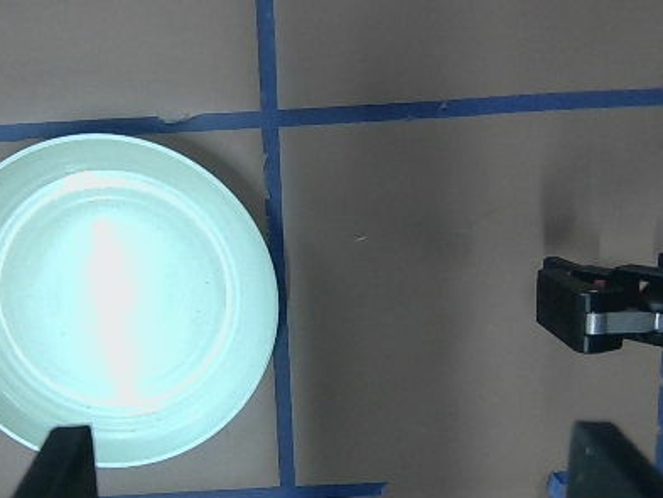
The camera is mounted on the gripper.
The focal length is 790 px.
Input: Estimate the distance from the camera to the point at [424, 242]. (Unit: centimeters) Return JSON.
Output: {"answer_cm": 47.6}
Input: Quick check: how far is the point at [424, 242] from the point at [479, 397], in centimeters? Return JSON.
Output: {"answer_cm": 10.6}
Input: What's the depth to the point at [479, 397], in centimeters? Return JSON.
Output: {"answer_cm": 50.0}
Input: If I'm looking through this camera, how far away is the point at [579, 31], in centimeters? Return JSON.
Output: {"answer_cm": 45.8}
